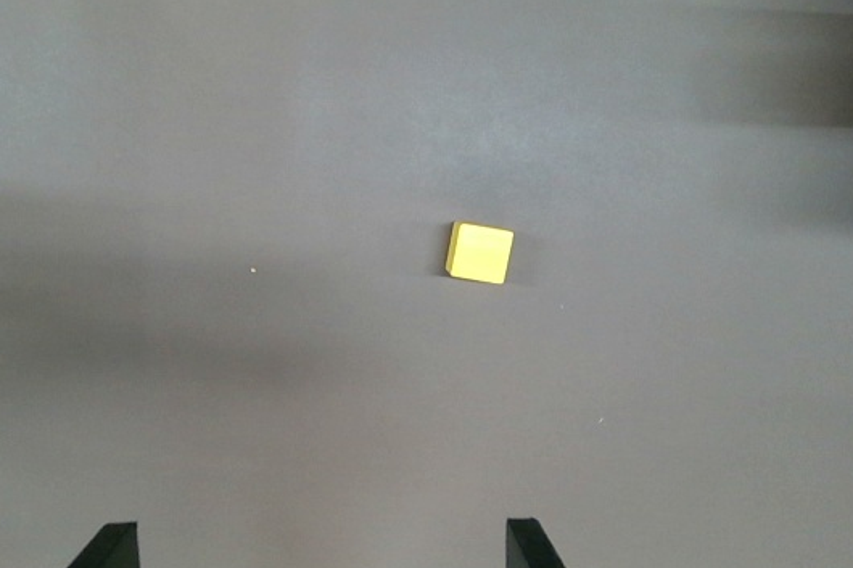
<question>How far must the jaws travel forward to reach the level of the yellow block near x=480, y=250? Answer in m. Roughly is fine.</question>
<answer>roughly 0.42 meters</answer>
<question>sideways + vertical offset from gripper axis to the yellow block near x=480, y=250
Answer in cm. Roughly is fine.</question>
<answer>12 centimeters to the right, 6 centimeters up</answer>
